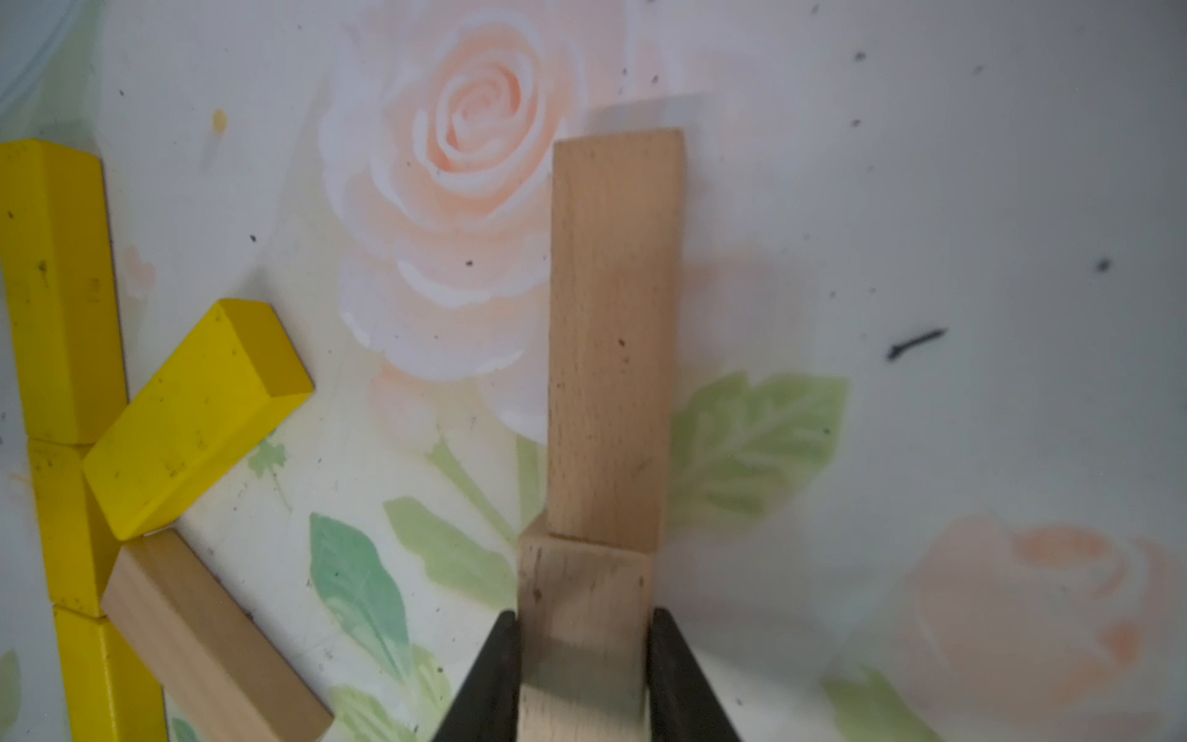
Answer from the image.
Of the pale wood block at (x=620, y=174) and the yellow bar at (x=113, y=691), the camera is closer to the pale wood block.
